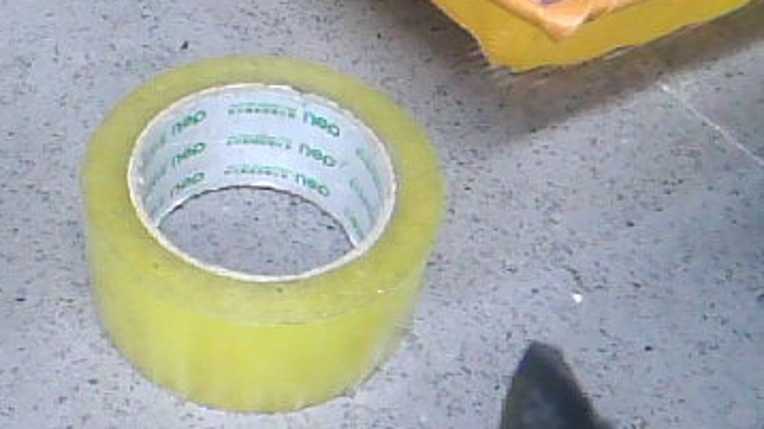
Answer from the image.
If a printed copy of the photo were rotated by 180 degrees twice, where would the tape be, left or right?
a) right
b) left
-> b
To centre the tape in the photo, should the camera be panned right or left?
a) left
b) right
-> a
